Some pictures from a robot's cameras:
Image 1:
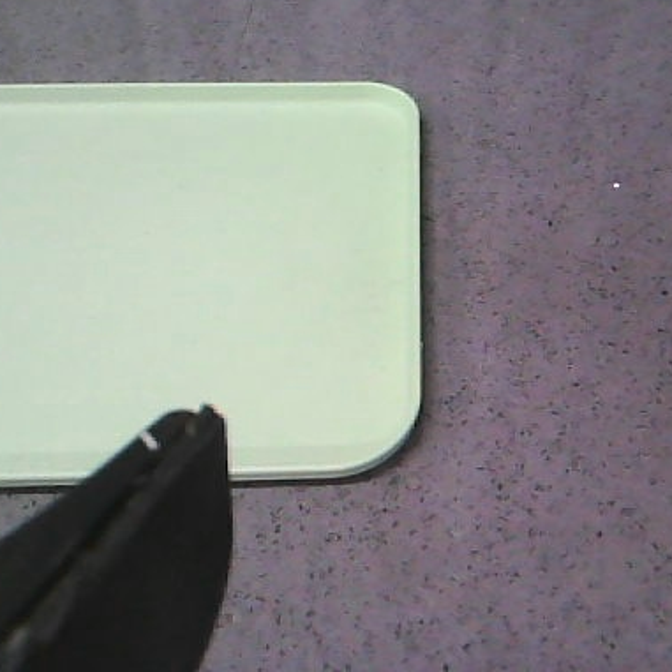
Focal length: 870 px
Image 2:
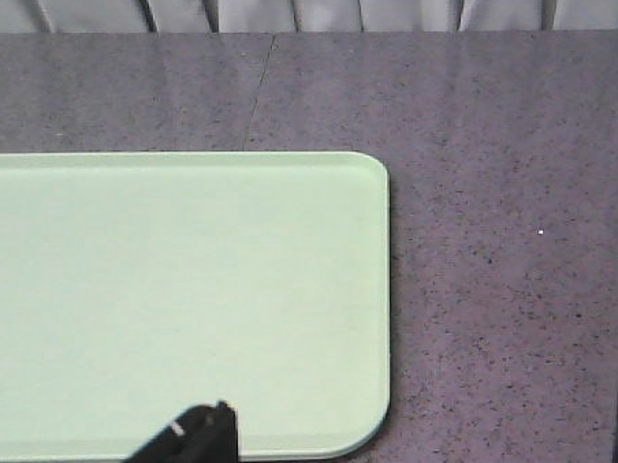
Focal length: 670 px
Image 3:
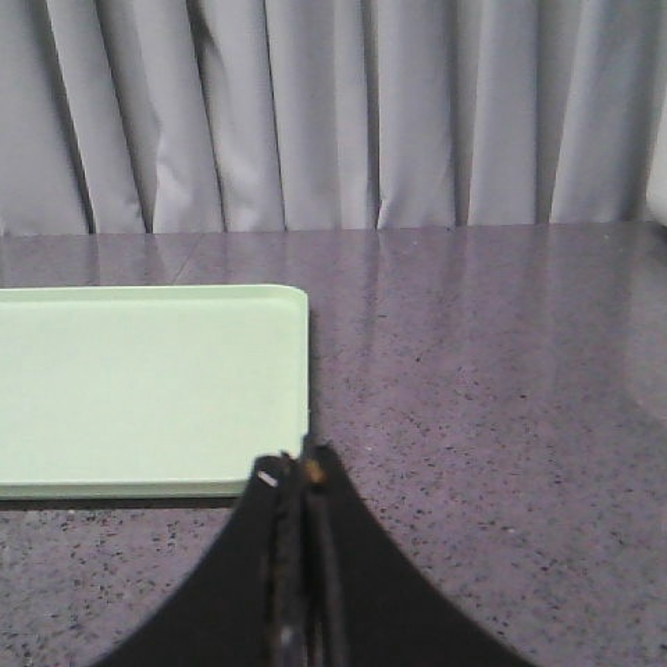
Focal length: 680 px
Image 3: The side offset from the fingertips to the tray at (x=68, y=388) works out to 0.129 meters left.
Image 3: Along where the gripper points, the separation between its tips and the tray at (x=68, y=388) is 0.257 meters.
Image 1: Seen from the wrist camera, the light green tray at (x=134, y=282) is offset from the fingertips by 0.154 meters left.
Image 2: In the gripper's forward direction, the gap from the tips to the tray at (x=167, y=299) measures 0.286 meters.
